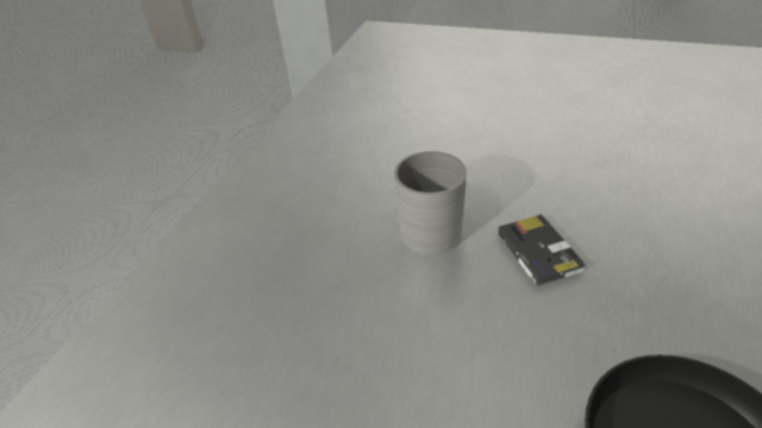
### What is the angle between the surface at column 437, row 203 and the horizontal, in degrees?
89°.

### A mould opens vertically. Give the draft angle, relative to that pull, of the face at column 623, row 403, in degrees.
90°.

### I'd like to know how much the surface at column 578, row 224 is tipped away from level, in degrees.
0°.

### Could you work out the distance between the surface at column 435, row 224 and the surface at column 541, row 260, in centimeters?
10.3 centimetres.

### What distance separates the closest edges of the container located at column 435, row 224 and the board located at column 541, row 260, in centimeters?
3.6 centimetres.

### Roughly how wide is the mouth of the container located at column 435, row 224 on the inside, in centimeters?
6.1 centimetres.

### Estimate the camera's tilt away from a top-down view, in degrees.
49°.

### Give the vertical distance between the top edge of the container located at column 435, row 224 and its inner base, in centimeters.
7.5 centimetres.

